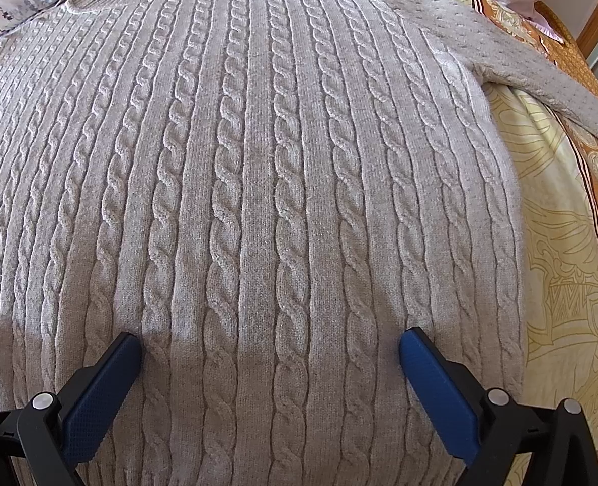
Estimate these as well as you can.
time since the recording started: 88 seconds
<question>Where along the depth axis is the spot at pixel (362,210), counting from the camera, in millimeters? Return JSON.</question>
<answer>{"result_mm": 121}</answer>
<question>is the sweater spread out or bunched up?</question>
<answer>it's spread out flat.</answer>
<question>Which is at less depth: the spot at pixel (408,315) or the spot at pixel (417,129)? Return JSON.</question>
<answer>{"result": "spot at pixel (408,315)"}</answer>
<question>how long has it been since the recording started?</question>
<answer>it's been 88 seconds since the recording started.</answer>
<question>I'd like the distance from the camera to the spot at pixel (351,118). Measure in millimeters. Return JSON.</question>
<answer>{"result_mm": 135}</answer>
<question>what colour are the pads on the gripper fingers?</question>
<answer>the pads are blue.</answer>
<question>How do the sweater seen at (247,168) and the spot at pixel (288,398) compare, which is closer to the camera? Return JSON.</question>
<answer>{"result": "spot at pixel (288,398)"}</answer>
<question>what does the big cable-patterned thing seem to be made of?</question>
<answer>knitted yarn</answer>
